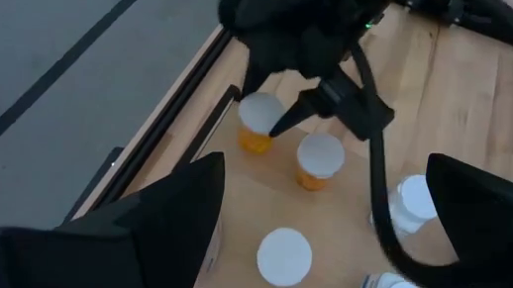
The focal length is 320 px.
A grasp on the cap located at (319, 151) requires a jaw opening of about 4.5 cm.
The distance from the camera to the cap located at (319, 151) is 31.2 cm.
